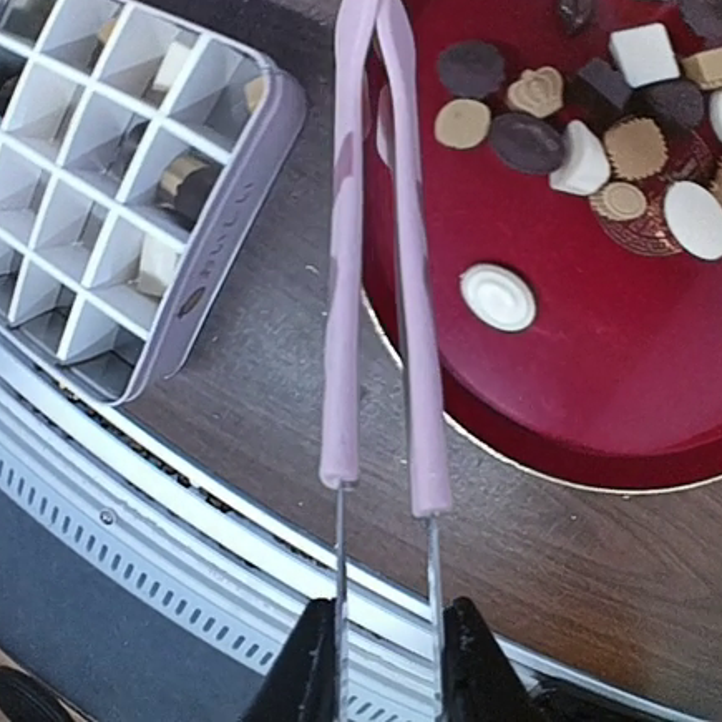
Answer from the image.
<question>Does the white grid tray located at (47, 223) appear on the left or right relative to the tool tip?</question>
<answer>left</answer>
<question>Give the along-axis distance from the fingertip plane to the round red plate located at (663, 372). (Unit: mm)</question>
<answer>169</answer>
<question>Checking alignment with the round red plate located at (663, 372): does the arm go left or right?</question>
<answer>right</answer>
